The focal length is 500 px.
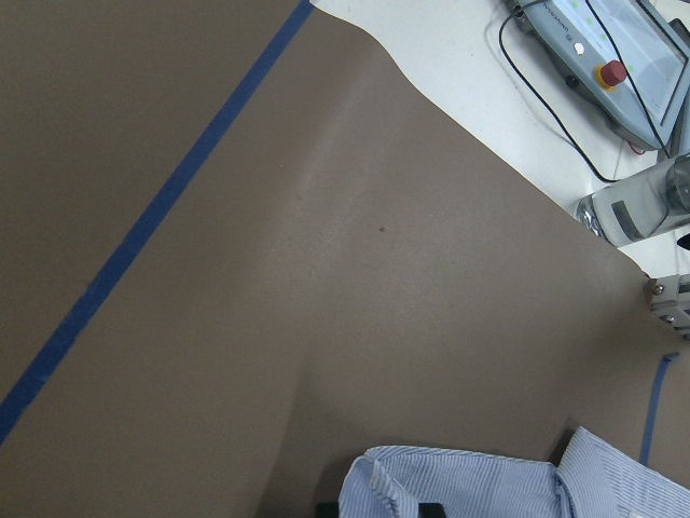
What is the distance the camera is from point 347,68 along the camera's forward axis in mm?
348

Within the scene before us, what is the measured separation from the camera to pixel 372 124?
0.35m

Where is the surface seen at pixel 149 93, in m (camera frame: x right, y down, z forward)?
(-0.110, -0.095, 0.282)

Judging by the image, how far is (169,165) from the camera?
0.28 m

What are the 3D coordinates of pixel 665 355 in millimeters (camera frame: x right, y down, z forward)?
(275, 80, 430)

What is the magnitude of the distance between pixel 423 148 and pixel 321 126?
0.262 ft

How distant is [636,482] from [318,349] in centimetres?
27.5

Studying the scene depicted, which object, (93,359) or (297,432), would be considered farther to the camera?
(297,432)

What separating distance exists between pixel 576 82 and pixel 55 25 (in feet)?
1.88

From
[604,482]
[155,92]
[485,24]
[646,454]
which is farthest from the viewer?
[485,24]

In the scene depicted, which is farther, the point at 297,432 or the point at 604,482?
the point at 604,482

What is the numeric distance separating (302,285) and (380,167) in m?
0.10

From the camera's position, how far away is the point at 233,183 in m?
0.29

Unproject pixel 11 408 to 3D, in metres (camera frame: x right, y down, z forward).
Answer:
(-0.147, 0.065, 0.220)

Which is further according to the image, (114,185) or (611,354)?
(611,354)

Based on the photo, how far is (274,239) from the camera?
295mm

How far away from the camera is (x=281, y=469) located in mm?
266

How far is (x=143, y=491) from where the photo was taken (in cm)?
23.5

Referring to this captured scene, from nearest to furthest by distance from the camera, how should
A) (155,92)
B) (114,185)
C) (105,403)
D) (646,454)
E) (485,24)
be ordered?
1. (105,403)
2. (114,185)
3. (155,92)
4. (646,454)
5. (485,24)

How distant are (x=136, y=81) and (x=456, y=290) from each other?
237mm

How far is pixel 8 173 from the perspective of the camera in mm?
242

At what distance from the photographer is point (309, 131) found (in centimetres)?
32.3

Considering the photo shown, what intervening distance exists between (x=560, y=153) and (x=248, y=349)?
1.559ft
